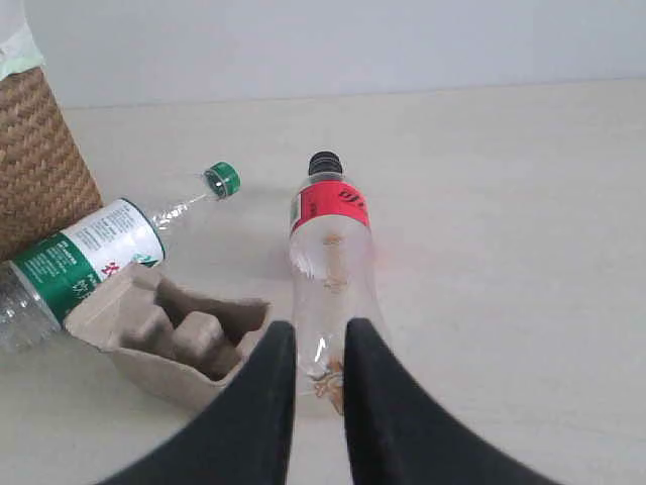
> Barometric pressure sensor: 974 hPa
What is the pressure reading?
The pressure reading is 974 hPa.
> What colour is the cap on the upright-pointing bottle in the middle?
The cap is black.
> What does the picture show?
Two clear plastic bottles, a piece of moulded carton and part of a woven basket are on a pale surface, with dark gripper fingers in front.
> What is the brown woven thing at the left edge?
a woven basket
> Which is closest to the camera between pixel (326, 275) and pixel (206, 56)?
pixel (326, 275)
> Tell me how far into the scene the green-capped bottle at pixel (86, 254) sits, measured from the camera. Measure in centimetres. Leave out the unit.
36.3
